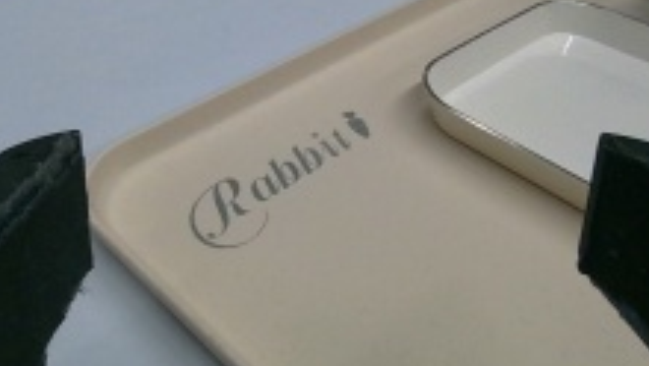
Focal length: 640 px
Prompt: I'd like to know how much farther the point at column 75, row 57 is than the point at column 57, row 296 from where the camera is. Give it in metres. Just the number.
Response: 0.244

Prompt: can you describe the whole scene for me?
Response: a beige tray with rounded corners and a raised edge lies on a pale bluish-grey surface. it has "Rabbit" printed on it in fancy grey letters with a small carrot-like shape at the end, and a shallow white dish with a dark rim sits at the upper right. two dark gripper fingers poke in from the left and right sides.

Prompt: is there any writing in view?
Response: yes, there is

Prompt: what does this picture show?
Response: a beige tray with a word printed on it and a white dish with a dark rim sitting on top, seen between two dark gripper fingers.

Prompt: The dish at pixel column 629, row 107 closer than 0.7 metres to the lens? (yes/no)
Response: Yes.

